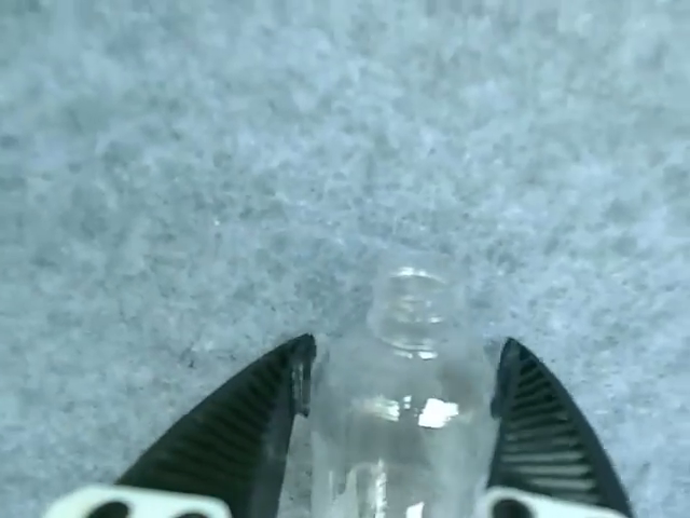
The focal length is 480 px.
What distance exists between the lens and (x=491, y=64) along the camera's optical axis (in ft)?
0.33

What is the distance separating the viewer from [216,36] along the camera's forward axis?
98 mm

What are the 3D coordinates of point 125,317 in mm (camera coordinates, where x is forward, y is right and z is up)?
(124, -59, -15)

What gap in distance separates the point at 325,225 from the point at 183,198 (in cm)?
3.3

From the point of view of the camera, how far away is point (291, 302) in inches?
4.77

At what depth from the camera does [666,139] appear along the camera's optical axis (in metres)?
0.10

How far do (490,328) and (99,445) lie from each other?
0.378 feet

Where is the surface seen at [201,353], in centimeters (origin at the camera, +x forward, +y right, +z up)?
(12.8, -4.1, -2.5)

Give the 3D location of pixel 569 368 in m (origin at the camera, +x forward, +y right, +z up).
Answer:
(0.128, 0.056, -0.029)

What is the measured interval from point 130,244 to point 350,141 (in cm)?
5.8

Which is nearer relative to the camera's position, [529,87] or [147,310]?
[529,87]

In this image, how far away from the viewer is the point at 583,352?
0.13m

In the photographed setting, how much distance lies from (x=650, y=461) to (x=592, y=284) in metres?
0.06

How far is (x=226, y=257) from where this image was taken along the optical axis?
117 mm

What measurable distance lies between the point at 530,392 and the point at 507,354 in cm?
1.5

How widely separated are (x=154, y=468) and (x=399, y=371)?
0.187 ft

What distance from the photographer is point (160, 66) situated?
0.10m

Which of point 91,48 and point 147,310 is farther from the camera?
point 147,310

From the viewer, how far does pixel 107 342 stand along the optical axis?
0.13 m

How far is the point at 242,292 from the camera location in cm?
12.1

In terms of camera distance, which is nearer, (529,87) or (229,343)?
(529,87)
